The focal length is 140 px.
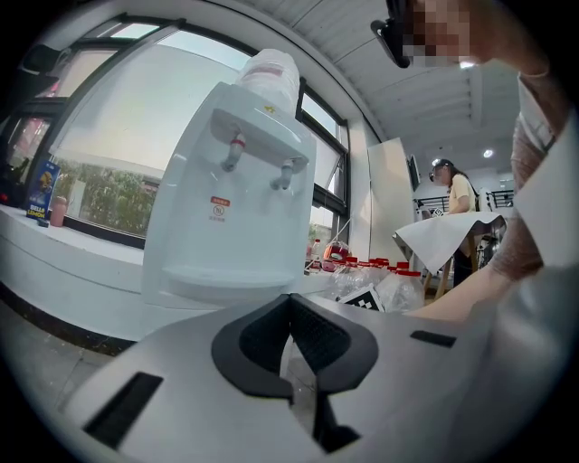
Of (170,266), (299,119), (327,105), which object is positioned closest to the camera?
(170,266)

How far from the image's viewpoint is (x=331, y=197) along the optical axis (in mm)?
1321

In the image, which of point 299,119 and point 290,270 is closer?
point 290,270

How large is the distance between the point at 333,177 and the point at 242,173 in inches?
61.89

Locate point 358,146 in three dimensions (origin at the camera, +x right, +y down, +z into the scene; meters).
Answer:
(0.922, -1.090, 1.531)

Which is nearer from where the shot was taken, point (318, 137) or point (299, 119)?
point (299, 119)

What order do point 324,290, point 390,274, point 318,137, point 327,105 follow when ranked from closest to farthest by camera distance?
point 390,274, point 324,290, point 318,137, point 327,105

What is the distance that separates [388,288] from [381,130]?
2818 millimetres

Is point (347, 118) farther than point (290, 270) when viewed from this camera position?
Yes

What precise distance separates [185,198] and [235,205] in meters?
0.087

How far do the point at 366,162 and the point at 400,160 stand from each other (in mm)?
395

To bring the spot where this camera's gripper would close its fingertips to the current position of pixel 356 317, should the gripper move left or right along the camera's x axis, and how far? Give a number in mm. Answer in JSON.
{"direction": "right", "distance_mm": 26}

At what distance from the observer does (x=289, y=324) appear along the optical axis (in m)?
0.094

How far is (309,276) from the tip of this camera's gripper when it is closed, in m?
0.653

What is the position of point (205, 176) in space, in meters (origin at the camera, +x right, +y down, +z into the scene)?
(-0.143, -0.089, 0.207)

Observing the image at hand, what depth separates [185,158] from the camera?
169mm

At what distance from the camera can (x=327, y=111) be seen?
158.1 centimetres

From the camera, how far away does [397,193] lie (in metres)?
1.107

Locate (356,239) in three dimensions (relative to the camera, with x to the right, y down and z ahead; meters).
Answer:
(0.729, 0.118, 1.372)

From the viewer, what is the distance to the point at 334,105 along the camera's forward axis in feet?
4.993

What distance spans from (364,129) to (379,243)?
155.0 cm

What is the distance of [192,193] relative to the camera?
0.191m

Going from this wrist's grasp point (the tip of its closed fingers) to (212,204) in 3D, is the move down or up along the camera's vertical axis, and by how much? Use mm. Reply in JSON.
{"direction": "up", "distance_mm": 94}

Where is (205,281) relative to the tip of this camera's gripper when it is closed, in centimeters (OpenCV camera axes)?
(-12.0, 1.9, 5.1)

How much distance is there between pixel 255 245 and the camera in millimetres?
261

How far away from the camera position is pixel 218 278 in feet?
0.570

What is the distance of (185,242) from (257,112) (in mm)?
286
